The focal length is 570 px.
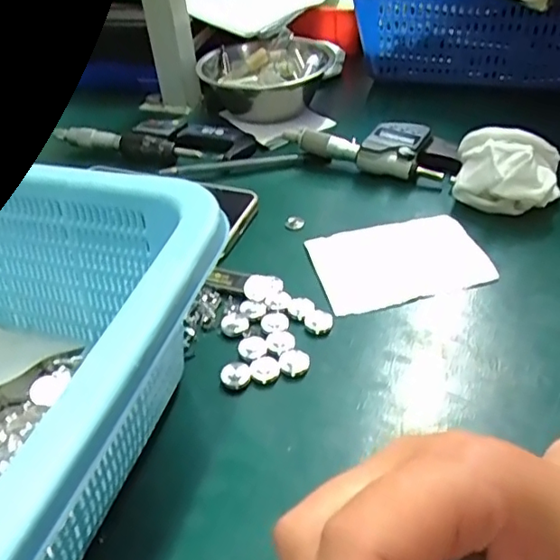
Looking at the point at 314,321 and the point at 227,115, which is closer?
the point at 314,321

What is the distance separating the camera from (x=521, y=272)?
0.349m

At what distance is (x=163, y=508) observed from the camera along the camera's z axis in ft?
0.826

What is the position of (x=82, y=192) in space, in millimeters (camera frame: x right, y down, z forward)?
(-94, -42, 270)

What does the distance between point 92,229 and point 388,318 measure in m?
0.169

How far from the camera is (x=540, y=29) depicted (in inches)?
18.79

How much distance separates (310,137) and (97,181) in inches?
9.14

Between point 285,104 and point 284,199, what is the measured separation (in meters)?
0.124

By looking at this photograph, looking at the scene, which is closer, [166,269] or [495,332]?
[166,269]

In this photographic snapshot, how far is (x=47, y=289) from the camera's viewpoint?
312 mm

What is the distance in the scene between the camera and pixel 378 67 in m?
0.567

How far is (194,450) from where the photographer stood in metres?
0.271

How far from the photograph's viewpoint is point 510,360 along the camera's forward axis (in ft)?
0.971

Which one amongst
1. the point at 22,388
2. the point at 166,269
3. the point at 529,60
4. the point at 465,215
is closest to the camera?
the point at 166,269

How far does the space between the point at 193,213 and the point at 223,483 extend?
12.3 cm

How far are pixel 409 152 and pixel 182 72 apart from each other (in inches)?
9.81

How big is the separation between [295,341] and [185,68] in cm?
34.5

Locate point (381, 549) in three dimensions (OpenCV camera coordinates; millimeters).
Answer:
(22, 58, 121)

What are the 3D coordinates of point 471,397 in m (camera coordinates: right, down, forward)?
(0.095, 0.058, 0.280)

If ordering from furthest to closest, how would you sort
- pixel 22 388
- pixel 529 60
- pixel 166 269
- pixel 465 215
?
pixel 529 60 → pixel 465 215 → pixel 22 388 → pixel 166 269

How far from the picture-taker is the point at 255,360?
30.5 cm

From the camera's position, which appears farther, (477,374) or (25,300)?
(25,300)

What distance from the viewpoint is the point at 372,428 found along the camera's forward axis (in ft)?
0.890
